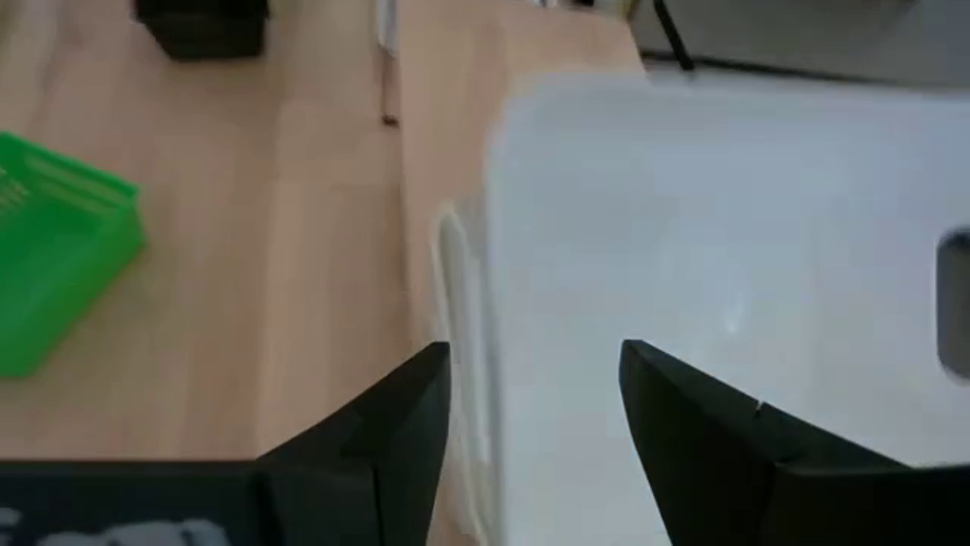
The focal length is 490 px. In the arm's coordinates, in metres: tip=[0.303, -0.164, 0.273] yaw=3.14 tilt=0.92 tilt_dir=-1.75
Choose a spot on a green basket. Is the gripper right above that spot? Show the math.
Green basket: pixel (71, 235)
Spot straight below the gripper: (414, 500)
Gap right in the picture ~ -0.279 m
Gap up in the picture ~ 0.178 m
Picture right, in the arm's axes = (cos(yaw), sin(yaw)) = (cos(3.14), sin(3.14)) = (-1.000, 0.002)
Picture up, in the arm's axes = (-sin(yaw), cos(yaw)) = (-0.002, -1.000)
Move = gap right * picture right + gap up * picture up = -0.279 * (-1.000, 0.002) + 0.178 * (-0.002, -1.000) = (0.279, -0.179) m
New position = tip + move = (0.303, -0.164) + (0.279, -0.179) = (0.582, -0.343) m
Length of the move = sqrt(0.279**2 + (-0.179)**2) = 0.331 m
Lined up (within 0.02 m)? 0.331 >= 0.02, so no
